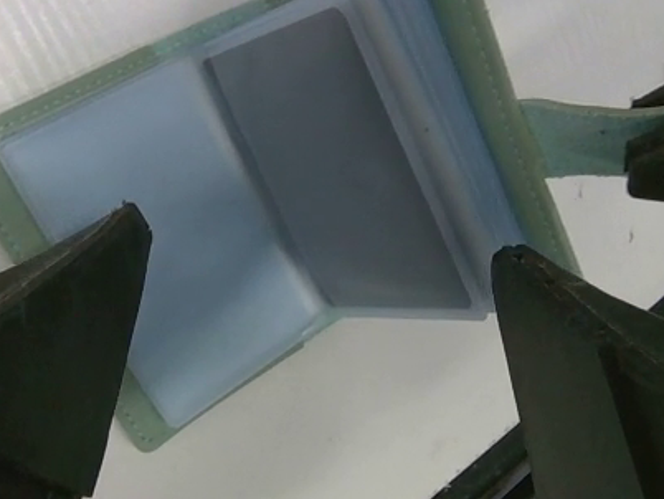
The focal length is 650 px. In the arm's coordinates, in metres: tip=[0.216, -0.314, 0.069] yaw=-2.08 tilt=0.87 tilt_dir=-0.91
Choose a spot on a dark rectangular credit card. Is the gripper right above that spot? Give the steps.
Dark rectangular credit card: at (331, 164)
Going straight down, the gripper lands at: (251, 226)
Offset right in the image ≈ 0.014 m
Offset up in the image ≈ 0.020 m
Image right, in the arm's axes = (cos(yaw), sin(yaw)) = (cos(-2.08), sin(-2.08)) = (-0.487, -0.873)
Image up, in the arm's axes = (-sin(yaw), cos(yaw)) = (0.873, -0.487)
Move = offset right · image right + offset up · image up = 0.014 · (-0.487, -0.873) + 0.020 · (0.873, -0.487) = (0.011, -0.022) m
Target = tip + move = (0.216, -0.314) + (0.011, -0.022) = (0.227, -0.336) m
Length of the move = √(0.011² + (-0.022)²) = 0.025 m
Lined up (within 0.02 m)? 0.025 ≥ 0.02, so no
